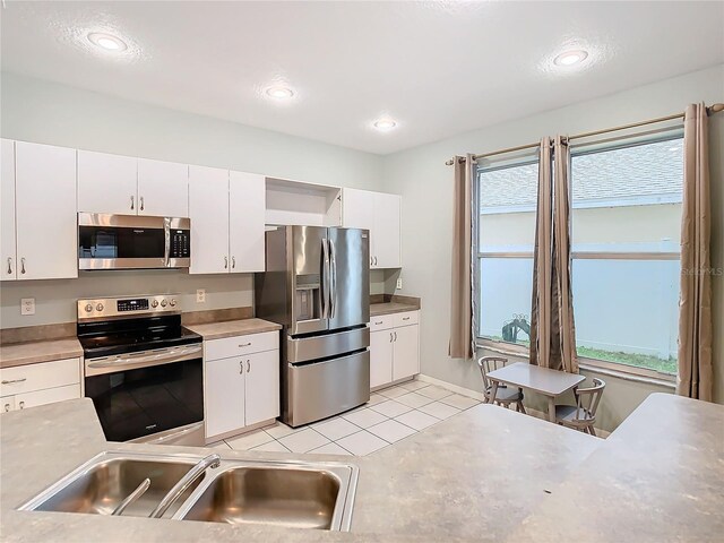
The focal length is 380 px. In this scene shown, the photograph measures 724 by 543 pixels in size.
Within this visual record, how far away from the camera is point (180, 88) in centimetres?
293

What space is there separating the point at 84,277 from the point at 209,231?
986 millimetres

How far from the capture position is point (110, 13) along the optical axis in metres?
2.03

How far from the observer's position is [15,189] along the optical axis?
2498mm

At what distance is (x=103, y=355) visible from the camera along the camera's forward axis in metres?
2.56

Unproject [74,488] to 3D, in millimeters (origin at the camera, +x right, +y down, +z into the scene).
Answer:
(-792, 596, 1058)

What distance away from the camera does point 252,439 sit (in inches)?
128

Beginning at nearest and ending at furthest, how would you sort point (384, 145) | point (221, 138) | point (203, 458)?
point (203, 458) → point (221, 138) → point (384, 145)

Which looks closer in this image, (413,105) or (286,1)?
(286,1)

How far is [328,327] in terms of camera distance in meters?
3.59

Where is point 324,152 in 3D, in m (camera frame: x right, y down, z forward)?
(-0.44, -1.38, 4.44)

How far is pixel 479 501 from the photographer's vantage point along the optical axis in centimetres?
101

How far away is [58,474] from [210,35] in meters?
2.26

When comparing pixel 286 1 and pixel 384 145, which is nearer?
pixel 286 1

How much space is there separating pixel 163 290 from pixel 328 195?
6.57ft

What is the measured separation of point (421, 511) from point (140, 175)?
3.04 meters

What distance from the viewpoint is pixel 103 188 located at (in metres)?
2.81

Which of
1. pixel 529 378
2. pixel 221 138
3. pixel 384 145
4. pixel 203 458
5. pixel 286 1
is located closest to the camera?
pixel 203 458

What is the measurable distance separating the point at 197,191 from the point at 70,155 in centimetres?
86

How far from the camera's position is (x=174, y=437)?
288 centimetres

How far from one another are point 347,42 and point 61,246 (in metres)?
2.36

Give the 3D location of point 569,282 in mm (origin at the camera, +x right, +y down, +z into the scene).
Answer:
(1753, 91, 3248)

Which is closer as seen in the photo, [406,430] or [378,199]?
[406,430]
